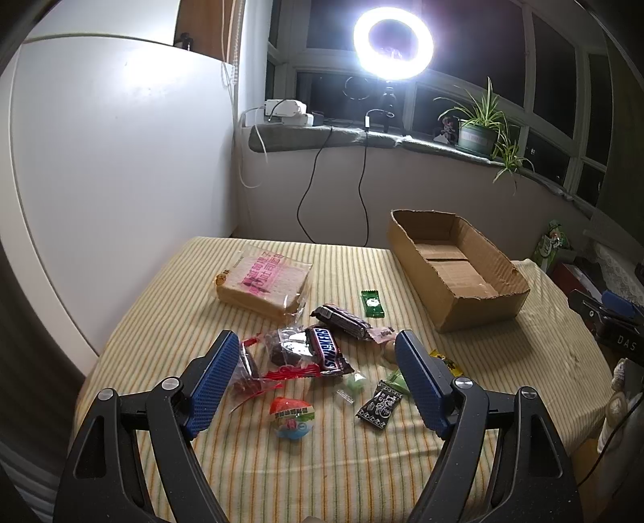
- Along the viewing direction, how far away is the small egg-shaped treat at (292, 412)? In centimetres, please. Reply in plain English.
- Maybe 18.3 centimetres.
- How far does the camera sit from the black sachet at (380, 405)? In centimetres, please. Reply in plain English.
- Its depth is about 19.8 centimetres.
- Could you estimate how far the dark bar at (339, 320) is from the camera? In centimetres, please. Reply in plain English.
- I'd say 27.3 centimetres.
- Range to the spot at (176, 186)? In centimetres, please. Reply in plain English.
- 40.7 centimetres from the camera.
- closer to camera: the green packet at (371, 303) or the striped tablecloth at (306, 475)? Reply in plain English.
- The striped tablecloth is nearer.
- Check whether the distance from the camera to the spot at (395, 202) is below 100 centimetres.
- yes
